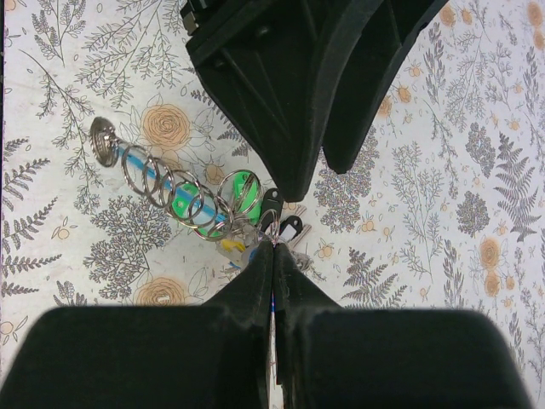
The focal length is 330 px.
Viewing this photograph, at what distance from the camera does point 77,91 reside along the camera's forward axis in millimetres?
256

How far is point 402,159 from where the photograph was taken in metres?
0.38

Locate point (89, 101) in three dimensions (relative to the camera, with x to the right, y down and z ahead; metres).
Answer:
(-0.145, -0.083, 0.259)

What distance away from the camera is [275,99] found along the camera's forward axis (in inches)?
5.39

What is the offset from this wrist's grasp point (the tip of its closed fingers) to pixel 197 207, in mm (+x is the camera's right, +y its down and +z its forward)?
(-62, -19, 116)

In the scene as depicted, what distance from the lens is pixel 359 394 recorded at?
29mm

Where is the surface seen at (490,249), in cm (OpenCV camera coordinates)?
(28.3, 5.4, 43.5)

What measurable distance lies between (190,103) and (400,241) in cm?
26.5

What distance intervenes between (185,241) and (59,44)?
0.18 m

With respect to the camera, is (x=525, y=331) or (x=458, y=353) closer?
(x=458, y=353)

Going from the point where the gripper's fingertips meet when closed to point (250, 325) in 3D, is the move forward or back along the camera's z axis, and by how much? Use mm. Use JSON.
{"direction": "back", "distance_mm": 108}

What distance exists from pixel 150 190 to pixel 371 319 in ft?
0.86

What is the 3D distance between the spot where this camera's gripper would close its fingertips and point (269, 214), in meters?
0.14

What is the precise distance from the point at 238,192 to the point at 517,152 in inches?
16.63

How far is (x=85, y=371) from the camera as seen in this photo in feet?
0.10

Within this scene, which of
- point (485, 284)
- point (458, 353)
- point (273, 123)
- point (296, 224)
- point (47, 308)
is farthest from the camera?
point (485, 284)

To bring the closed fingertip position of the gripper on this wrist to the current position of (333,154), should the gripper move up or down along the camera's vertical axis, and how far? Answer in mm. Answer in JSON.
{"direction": "up", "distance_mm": 48}

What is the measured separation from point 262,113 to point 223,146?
160mm

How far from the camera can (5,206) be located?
0.23 meters

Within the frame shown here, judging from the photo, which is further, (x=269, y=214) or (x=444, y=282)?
(x=444, y=282)

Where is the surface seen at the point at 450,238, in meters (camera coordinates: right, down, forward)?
(0.216, 0.037, 0.408)

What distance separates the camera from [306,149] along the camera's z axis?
0.14 metres

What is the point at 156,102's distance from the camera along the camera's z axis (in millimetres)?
279

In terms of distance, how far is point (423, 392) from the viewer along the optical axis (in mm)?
29

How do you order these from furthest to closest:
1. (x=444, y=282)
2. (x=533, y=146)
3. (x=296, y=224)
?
(x=533, y=146), (x=444, y=282), (x=296, y=224)

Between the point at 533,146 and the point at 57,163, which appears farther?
the point at 533,146

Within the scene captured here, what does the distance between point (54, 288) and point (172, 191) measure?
11.1cm
